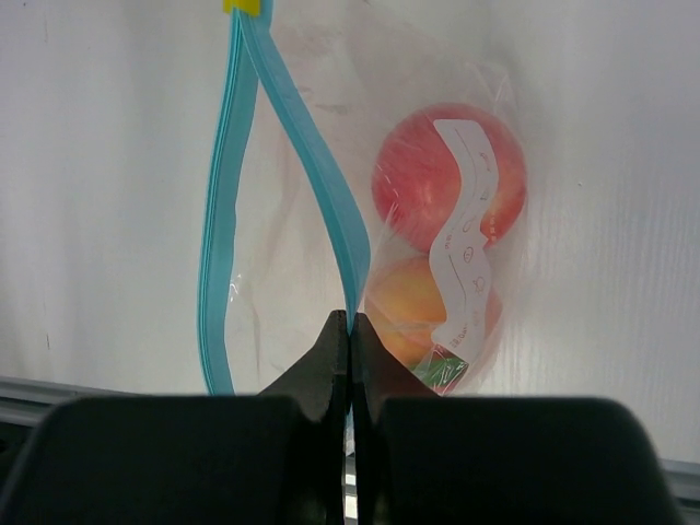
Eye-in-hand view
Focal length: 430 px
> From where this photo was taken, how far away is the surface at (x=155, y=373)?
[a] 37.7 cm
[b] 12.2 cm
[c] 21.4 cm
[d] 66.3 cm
a
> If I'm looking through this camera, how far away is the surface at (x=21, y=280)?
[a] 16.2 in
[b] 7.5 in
a
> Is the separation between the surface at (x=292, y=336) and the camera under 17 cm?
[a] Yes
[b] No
b
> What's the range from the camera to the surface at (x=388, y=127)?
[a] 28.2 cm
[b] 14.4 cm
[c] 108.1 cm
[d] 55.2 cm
a
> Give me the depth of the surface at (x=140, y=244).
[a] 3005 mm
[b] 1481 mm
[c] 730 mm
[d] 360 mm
d
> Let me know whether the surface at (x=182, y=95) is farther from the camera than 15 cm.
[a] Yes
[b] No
a
